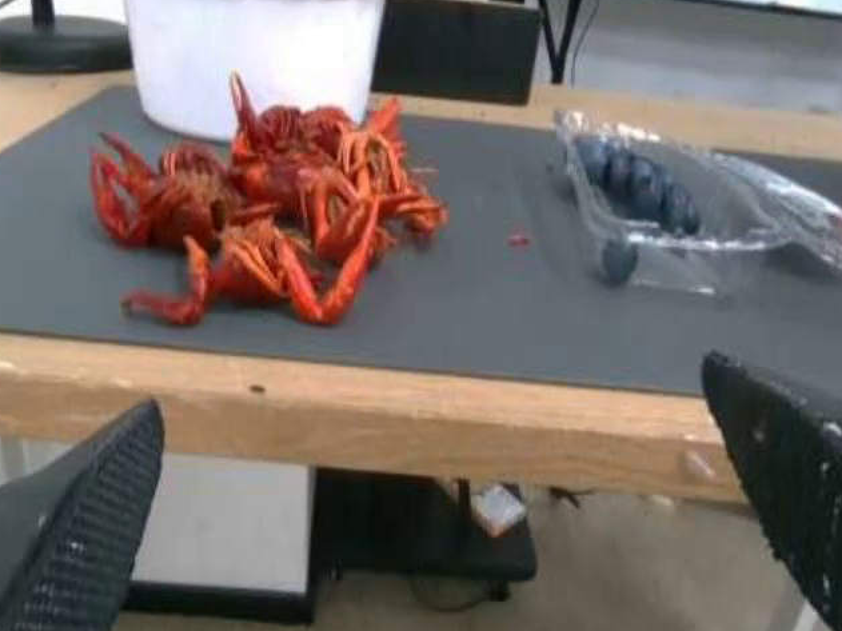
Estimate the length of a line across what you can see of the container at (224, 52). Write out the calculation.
Physical span ≈ 18.5 cm
Endpoints: (132, 52), (374, 52)
Apparent span = 374 - 132 = 242 px
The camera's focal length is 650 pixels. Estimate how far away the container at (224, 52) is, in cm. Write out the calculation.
Depth = focal length × physical span / apparent span = 650 × 18.5 / 242 = 49.7 cm
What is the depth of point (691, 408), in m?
0.26
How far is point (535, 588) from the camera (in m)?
1.29
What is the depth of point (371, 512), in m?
1.28
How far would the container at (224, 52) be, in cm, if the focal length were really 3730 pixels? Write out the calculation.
Depth = focal length × physical span / apparent span = 3730 × 18.5 / 242 = 285.1 cm
